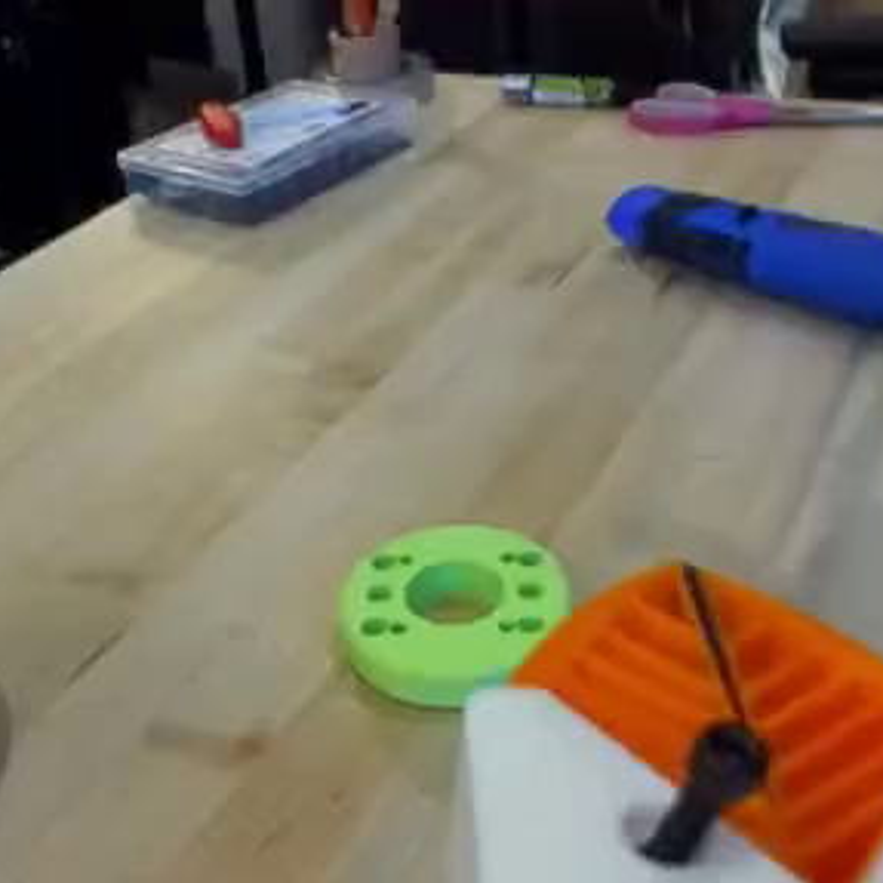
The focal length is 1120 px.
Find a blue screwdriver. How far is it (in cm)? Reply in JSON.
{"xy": [783, 256], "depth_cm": 60.2}
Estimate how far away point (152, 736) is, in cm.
40.5
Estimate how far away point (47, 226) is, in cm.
276.0
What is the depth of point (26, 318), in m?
0.689
